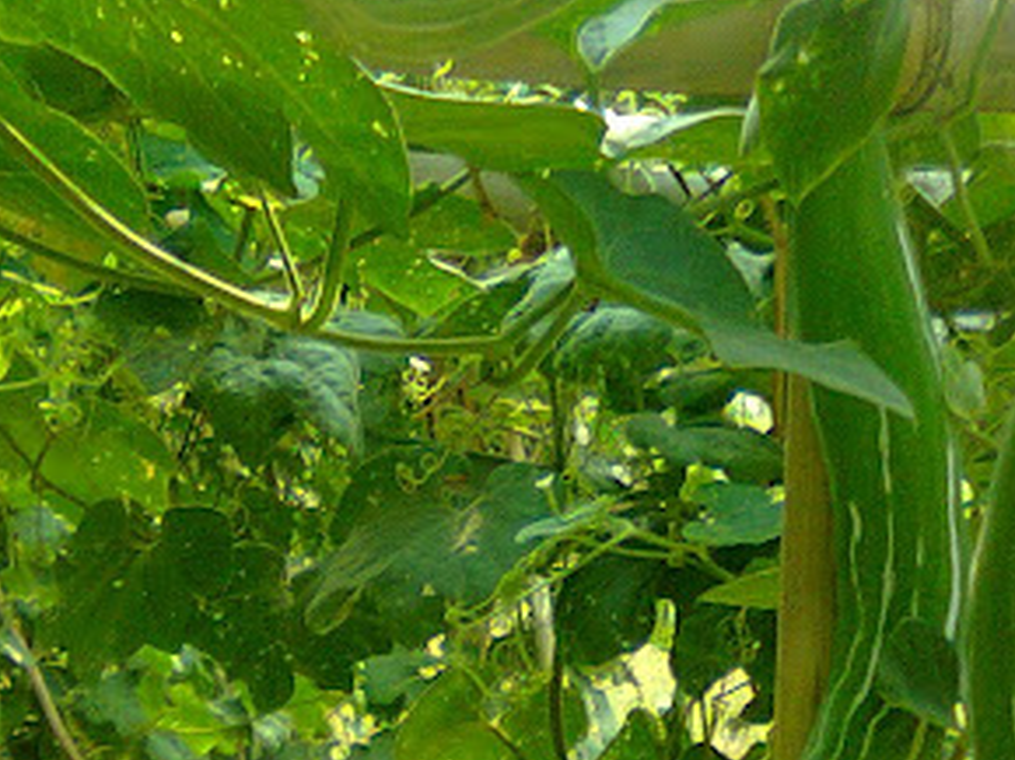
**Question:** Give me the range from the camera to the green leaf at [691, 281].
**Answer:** about 671 mm

